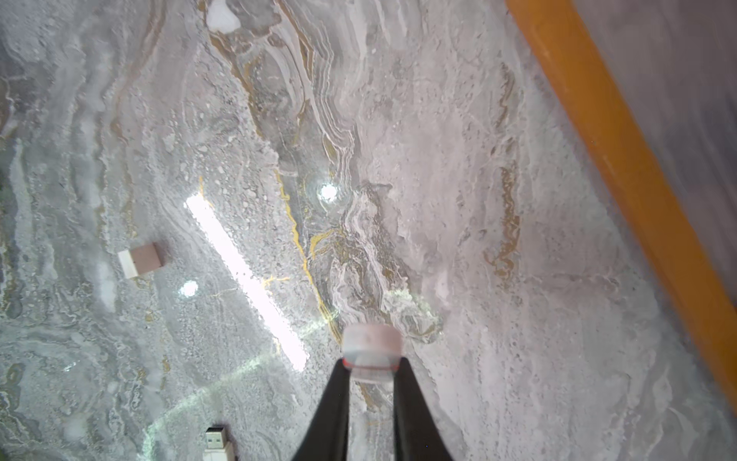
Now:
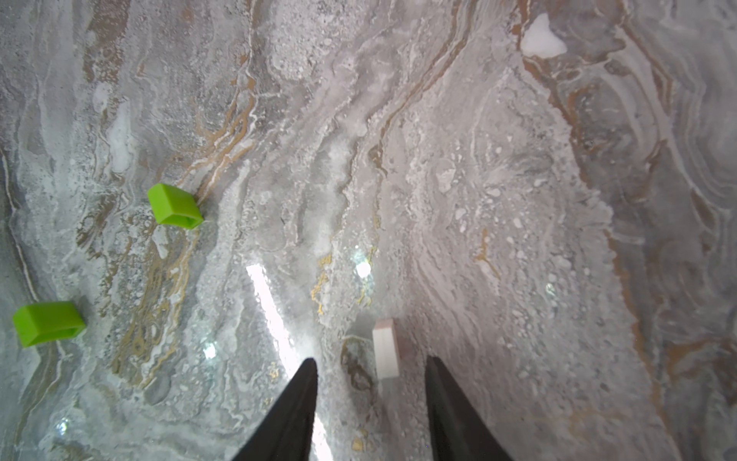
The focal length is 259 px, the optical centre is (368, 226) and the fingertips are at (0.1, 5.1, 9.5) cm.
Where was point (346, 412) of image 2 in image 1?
[137, 301]
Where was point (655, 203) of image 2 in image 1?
[303, 147]
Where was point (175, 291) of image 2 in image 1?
out of view
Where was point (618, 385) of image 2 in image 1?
[286, 263]
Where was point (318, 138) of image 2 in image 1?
[68, 115]
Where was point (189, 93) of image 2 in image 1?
out of view
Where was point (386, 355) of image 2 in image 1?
[127, 265]
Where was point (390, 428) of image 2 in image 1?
[164, 305]
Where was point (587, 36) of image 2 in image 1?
[254, 11]
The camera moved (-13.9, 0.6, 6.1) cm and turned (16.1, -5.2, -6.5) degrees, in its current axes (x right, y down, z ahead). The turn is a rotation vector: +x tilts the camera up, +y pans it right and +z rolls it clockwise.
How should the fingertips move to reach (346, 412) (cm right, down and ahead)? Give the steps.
Same point in image 1: (137, 301)
Lens distortion: small
Without the rotation = (137, 301) rotated by (-16.1, 5.2, 6.5) degrees = (143, 351)
Parallax in x = 143 - 346 = -203 px
Pixels from centre = 143 - 368 = -225 px
Depth = (focal length × move right - pixels from centre × move ahead) / parallax = (259 × (-13.9) - (-225) × 6.1) / (-203) = (-3600.1 - (-1372.5)) / (-203) = -2227.6 / (-203) = 11.0 cm
Right of the camera ≈ -0.9 cm
Down from the camera ≈ 7.4 cm
From the fingertips = (right, down, depth) - fingertips = (-0.9, 7.4, 11.0) - (0.1, 5.1, 9.5) = (-1.0, 2.3, 1.5) cm
If I closed now, would that point be between the fingertips? no
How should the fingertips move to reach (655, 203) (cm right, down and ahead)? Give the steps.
Same point in image 1: (303, 147)
Lens distortion: small
Without the rotation = (303, 147) rotated by (-16.1, 5.2, 6.5) degrees = (335, 218)
Parallax in x = 335 - 655 = -320 px
Pixels from centre = 335 - 368 = -33 px
Depth = (focal length × move right - pixels from centre × move ahead) / parallax = (259 × (-13.9) - (-33) × 6.1) / (-320) = (-3600.1 - (-201.3)) / (-320) = -3398.8 / (-320) = 10.6 cm
Right of the camera = (x - centre x) × depth / focal length = (655 - 368) × 10.6 / 259 = 11.7 cm
Down from the camera = (y - centre y) × depth / focal length = (203 - 226) × 10.6 / 259 = -0.9 cm
From the fingertips = (right, down, depth) - fingertips = (11.7, -0.9, 10.6) - (0.1, 5.1, 9.5) = (11.6, -6.0, 1.1) cm
If I closed now, would that point be between the fingertips? no
